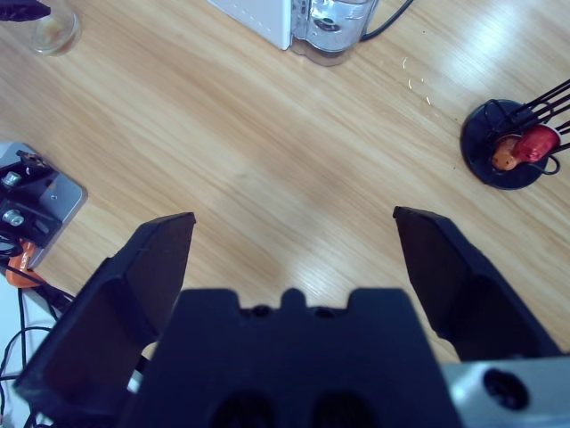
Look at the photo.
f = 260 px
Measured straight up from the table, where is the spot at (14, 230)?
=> It's 3.3 cm up.
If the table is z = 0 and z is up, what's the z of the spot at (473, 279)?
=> Its height is 23.4 cm.
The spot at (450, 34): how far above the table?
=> It's 0.0 cm up.
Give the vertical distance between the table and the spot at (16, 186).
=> Its height is 3.8 cm.
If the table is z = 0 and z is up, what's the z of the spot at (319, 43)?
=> Its height is 3.1 cm.
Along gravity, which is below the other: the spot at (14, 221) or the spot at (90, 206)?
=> The spot at (90, 206) is lower.
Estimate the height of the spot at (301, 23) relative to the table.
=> It's 4.4 cm up.
